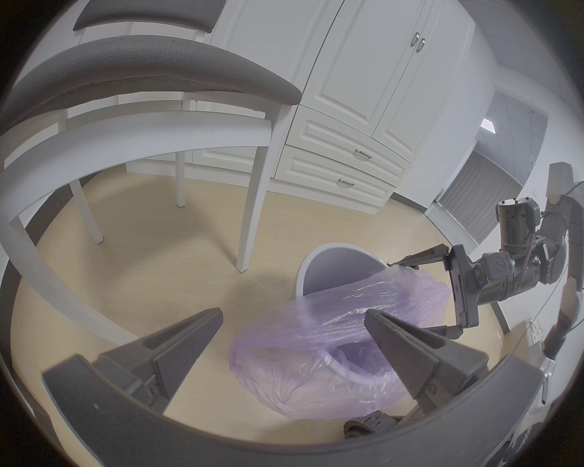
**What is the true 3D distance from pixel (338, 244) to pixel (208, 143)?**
24.8 centimeters

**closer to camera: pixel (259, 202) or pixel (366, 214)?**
pixel (259, 202)

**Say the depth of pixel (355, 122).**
60.8 centimeters

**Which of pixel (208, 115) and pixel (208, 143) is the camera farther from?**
pixel (208, 143)

